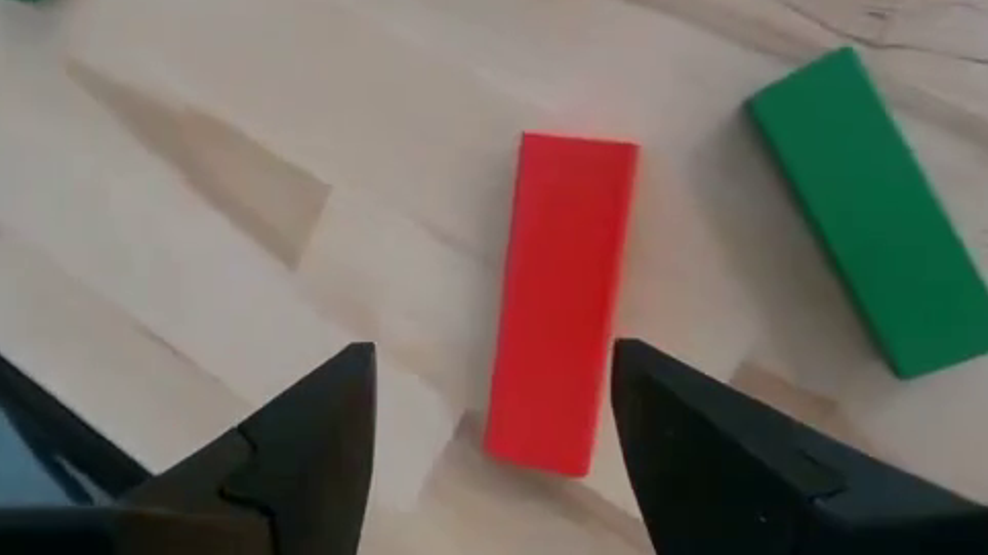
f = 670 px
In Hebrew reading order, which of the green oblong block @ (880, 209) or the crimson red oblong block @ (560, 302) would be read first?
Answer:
the green oblong block
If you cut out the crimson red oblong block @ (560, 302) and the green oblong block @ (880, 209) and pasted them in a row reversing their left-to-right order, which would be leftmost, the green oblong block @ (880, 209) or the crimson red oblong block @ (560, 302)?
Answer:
the green oblong block
